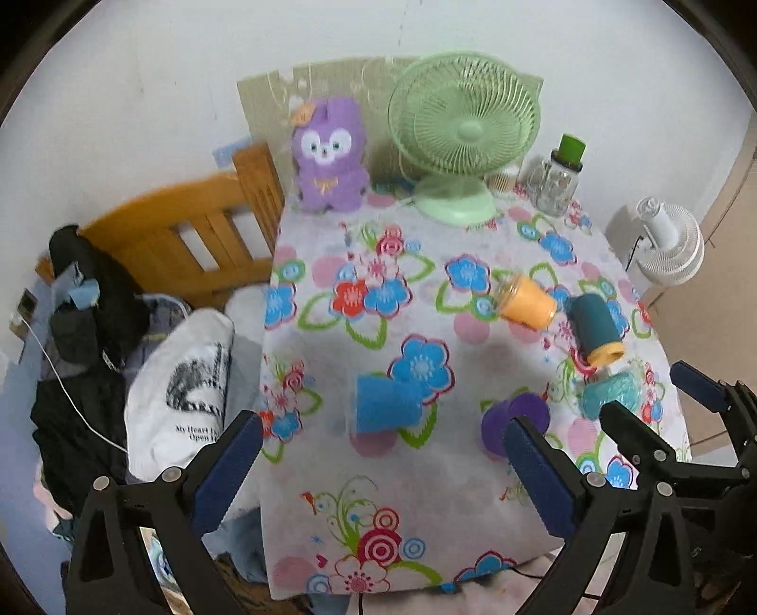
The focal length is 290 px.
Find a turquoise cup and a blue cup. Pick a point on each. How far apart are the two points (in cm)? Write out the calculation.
Turquoise cup: pixel (611, 395), depth ≈ 28.5 cm
Blue cup: pixel (386, 409), depth ≈ 29.4 cm
Difference across the image ≈ 29.4 cm
Depth difference = 29.4 - 28.5 = 0.9 cm
Straight-line distance = √(difference across the image² + depth difference²) = √(29.4² + 0.9²) = 29.4 cm
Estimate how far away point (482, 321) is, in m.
0.406
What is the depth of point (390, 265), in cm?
46.4
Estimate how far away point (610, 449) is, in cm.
29.8
